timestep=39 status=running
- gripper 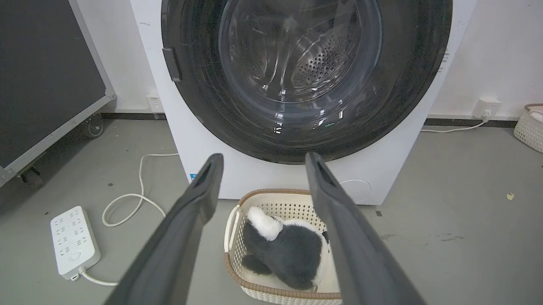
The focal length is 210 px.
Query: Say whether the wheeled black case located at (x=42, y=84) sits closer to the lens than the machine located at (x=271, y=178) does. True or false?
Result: False
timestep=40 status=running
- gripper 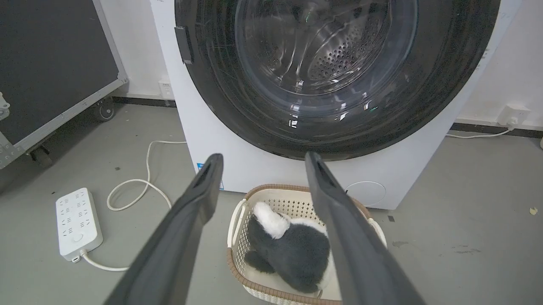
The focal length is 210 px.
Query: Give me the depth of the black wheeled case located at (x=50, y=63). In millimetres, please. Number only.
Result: 711
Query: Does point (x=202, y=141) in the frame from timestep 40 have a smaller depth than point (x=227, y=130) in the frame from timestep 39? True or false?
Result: False
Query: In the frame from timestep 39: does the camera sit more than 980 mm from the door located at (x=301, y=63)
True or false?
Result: False
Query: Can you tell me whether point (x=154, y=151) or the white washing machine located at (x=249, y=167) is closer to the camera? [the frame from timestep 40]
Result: white washing machine located at (x=249, y=167)
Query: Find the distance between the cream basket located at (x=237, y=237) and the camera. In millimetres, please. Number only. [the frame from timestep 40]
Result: 442
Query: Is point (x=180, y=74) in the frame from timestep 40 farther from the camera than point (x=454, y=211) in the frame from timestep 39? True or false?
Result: False
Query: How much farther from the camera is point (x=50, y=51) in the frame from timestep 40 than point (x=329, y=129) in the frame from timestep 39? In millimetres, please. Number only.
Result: 256
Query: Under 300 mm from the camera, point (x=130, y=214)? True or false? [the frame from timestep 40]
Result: False
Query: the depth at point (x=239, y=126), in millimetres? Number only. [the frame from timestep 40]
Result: 451
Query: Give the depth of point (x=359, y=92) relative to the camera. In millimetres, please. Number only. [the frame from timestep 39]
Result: 434
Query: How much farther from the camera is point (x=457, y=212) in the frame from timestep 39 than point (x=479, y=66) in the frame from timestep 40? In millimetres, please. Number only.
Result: 318
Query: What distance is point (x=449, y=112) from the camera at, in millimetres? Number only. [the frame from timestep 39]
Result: 1020
